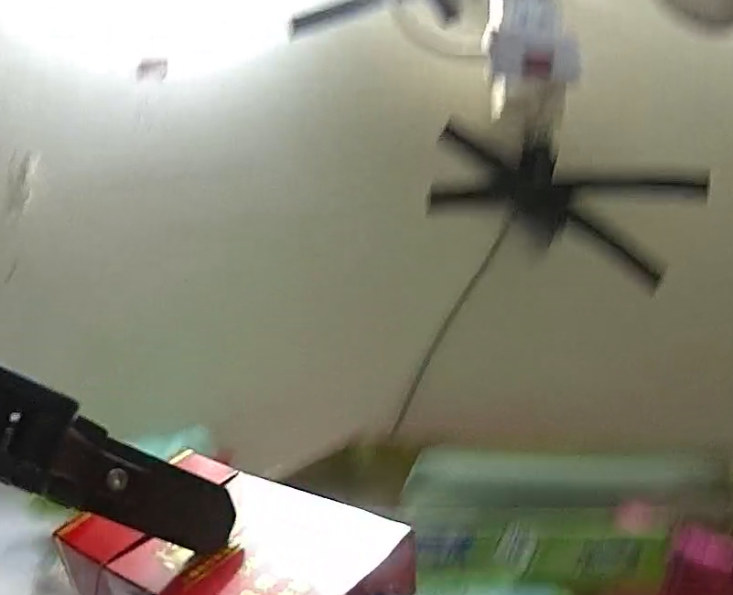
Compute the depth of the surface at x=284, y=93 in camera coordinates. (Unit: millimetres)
554 millimetres

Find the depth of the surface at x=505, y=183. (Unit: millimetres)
536 millimetres

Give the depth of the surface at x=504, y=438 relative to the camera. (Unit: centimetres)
54.3 centimetres

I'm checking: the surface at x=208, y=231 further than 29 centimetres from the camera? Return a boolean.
True

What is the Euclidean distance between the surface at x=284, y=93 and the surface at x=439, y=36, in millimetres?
138 millimetres

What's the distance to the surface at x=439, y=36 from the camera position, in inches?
21.2 inches

